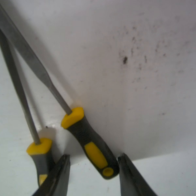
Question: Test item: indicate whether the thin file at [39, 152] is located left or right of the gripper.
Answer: left

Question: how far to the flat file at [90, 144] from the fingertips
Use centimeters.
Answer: 2.4 cm

